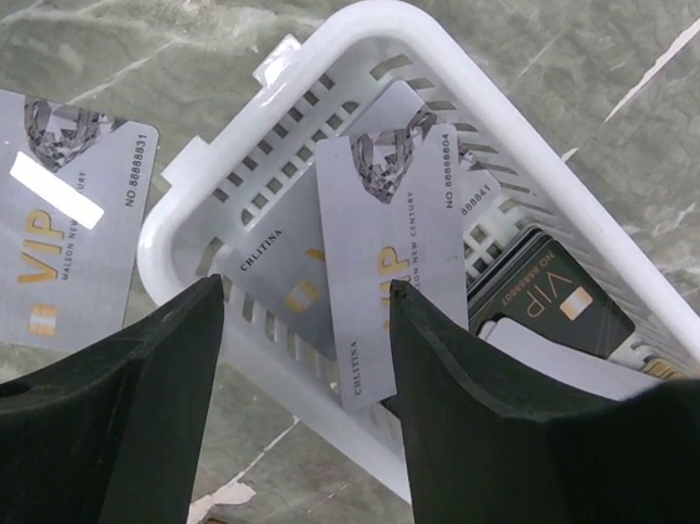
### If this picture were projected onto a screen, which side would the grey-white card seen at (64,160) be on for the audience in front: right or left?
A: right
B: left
B

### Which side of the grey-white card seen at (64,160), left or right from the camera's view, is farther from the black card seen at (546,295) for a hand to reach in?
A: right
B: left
B

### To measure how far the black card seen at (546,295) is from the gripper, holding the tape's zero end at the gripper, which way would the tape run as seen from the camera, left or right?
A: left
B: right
B

